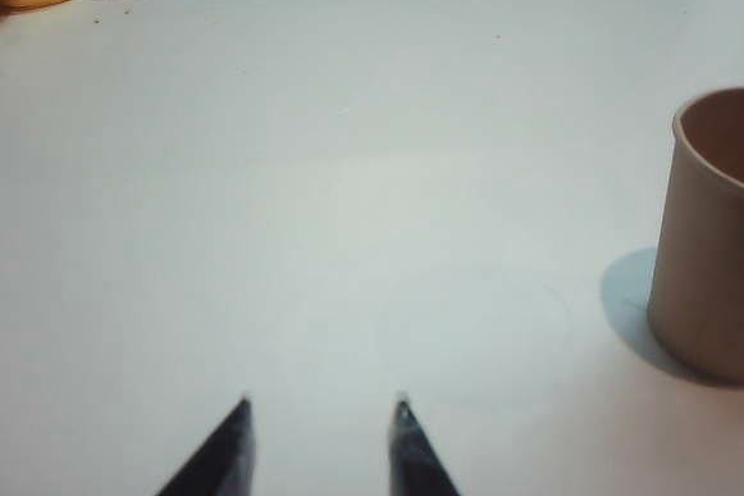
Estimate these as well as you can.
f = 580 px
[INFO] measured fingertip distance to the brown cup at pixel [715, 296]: 166 millimeters
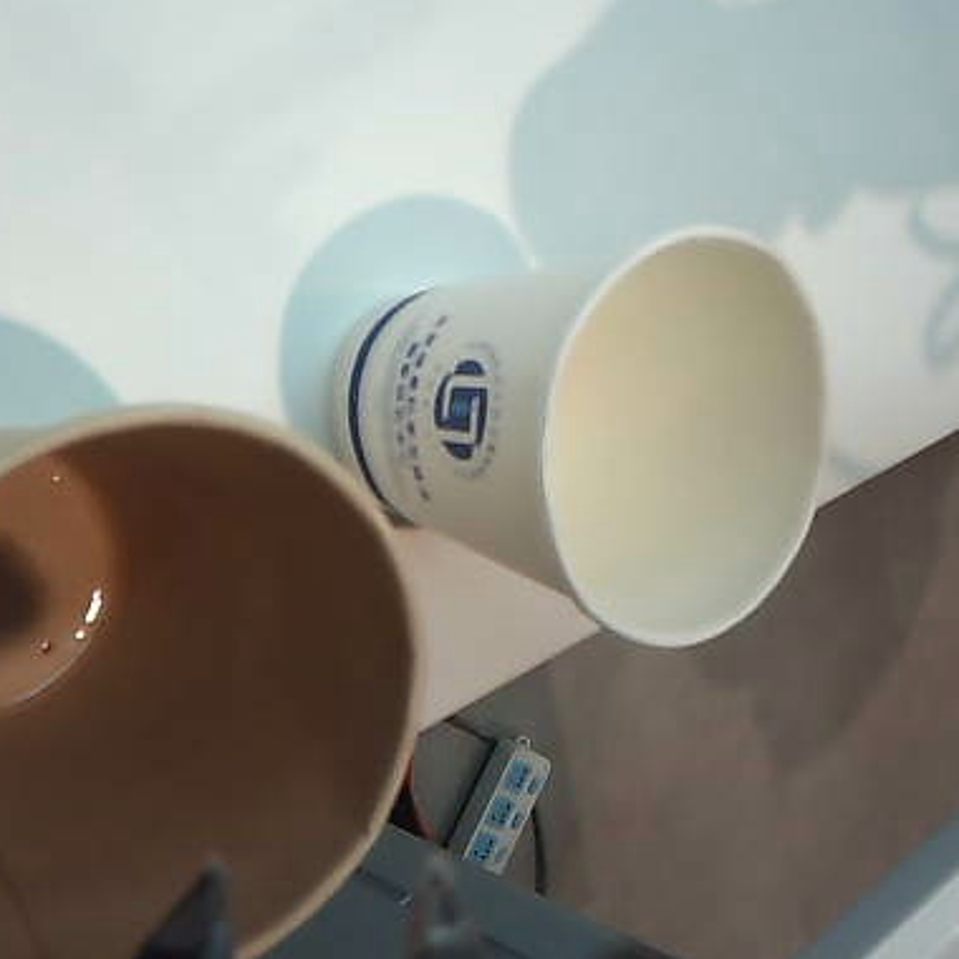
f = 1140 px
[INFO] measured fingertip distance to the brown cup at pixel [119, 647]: 140 millimeters
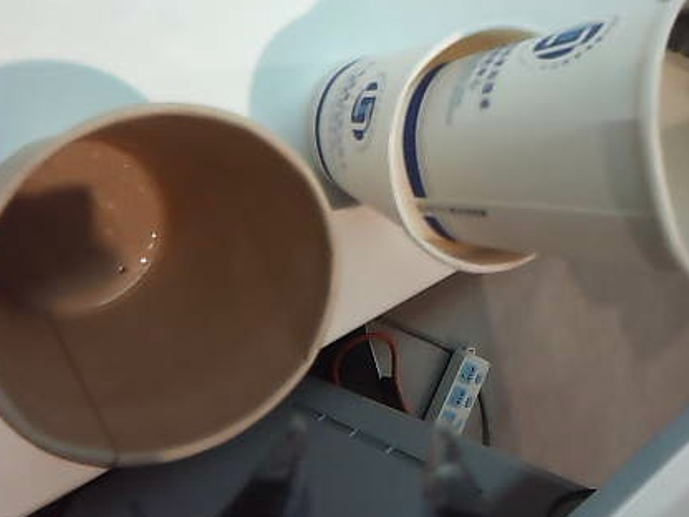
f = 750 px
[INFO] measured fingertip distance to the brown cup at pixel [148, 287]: 166 millimeters
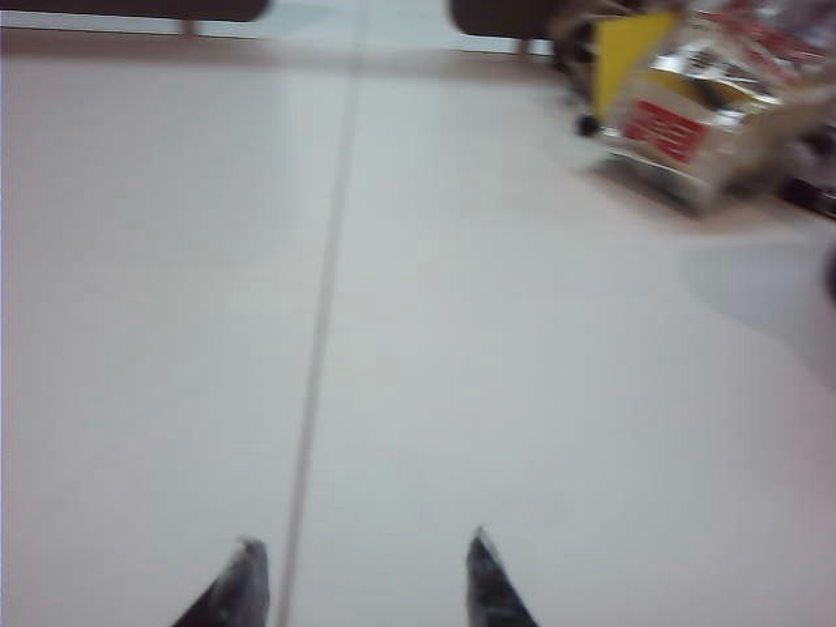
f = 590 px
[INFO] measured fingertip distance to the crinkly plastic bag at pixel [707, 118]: 427 millimeters
